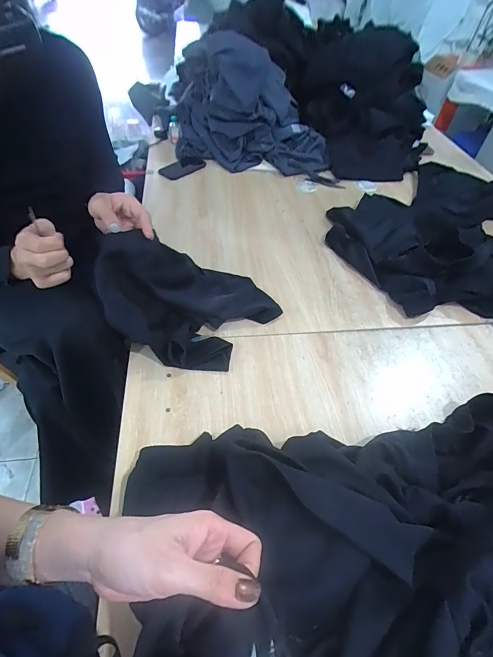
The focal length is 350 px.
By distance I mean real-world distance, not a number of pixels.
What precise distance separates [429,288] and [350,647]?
23.84 inches

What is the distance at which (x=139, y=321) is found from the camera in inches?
24.42

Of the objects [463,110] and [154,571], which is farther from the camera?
[463,110]

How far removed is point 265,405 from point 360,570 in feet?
0.919

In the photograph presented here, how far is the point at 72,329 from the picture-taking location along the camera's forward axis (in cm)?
53.3

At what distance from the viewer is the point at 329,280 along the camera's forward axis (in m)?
0.795

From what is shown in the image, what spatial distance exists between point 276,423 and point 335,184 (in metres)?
0.822

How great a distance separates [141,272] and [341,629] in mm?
517

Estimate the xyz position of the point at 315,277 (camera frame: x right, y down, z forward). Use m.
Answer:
(0.157, -0.116, 0.798)

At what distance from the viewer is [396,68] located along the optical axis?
104.8cm

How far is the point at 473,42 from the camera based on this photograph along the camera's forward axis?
200.3 cm

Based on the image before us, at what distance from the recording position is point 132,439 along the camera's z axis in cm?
52.3

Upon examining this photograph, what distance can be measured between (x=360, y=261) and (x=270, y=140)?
0.552 metres

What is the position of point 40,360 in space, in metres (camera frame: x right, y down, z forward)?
(-0.334, 0.051, 0.564)

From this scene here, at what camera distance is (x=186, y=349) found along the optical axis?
0.612 metres

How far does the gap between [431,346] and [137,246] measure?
0.578 meters

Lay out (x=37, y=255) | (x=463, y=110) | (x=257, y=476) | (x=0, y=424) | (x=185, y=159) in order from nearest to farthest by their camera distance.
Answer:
(x=257, y=476), (x=37, y=255), (x=185, y=159), (x=0, y=424), (x=463, y=110)

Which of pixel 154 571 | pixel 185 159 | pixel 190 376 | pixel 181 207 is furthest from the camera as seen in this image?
pixel 185 159

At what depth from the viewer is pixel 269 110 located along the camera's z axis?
1057 mm

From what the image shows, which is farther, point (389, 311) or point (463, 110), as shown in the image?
point (463, 110)

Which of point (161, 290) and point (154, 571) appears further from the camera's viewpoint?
point (161, 290)

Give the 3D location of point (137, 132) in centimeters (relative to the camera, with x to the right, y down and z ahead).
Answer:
(-47.4, -85.2, 151.3)

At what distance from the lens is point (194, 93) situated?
109.1cm
